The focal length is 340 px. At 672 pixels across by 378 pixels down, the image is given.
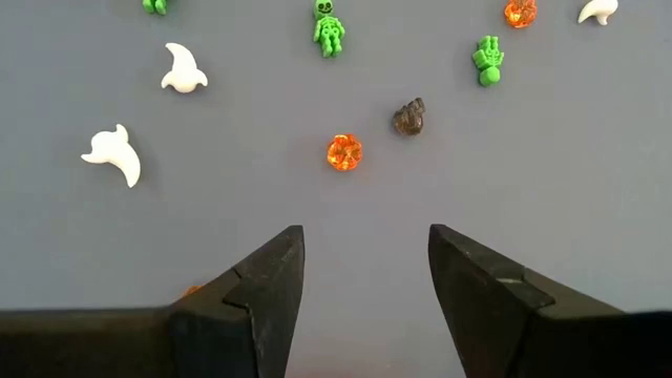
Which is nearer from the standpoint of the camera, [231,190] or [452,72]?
[231,190]

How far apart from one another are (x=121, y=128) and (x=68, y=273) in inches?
3.28

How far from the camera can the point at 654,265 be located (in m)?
0.291

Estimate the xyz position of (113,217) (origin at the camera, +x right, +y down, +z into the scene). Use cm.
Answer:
(-12.1, 1.6, 18.9)

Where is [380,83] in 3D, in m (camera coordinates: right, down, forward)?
(0.033, -0.072, 0.233)

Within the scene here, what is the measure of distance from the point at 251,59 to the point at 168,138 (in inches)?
2.73

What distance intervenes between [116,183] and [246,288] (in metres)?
0.163

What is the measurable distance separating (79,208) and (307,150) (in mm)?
131

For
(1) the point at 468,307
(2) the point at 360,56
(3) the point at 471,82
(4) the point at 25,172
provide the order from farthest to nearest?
(3) the point at 471,82 > (2) the point at 360,56 > (4) the point at 25,172 > (1) the point at 468,307

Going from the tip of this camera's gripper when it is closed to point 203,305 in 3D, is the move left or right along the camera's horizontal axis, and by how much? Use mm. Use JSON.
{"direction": "left", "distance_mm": 33}

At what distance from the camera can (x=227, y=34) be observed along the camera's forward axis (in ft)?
0.683

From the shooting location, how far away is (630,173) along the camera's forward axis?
28.8 cm

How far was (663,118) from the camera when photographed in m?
0.300

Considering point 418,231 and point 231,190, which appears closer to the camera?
point 231,190

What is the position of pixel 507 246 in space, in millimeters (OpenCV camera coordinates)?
(132, 43, 255)

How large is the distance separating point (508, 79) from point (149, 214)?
0.878ft

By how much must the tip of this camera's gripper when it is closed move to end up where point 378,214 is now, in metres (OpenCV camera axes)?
(0.021, -0.001, 0.120)

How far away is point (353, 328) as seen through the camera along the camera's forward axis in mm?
222

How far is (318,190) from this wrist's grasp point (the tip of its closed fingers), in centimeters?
11.3

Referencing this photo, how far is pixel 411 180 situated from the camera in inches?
9.30

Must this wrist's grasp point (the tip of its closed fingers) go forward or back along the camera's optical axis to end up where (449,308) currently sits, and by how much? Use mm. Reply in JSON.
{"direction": "back", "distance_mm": 18}

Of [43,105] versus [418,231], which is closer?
[43,105]

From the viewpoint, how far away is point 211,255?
201 mm

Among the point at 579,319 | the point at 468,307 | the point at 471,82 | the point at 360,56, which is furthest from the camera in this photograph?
the point at 471,82

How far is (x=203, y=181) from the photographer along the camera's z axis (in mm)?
202

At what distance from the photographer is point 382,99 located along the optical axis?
233mm

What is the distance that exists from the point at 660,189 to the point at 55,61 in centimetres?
45.9
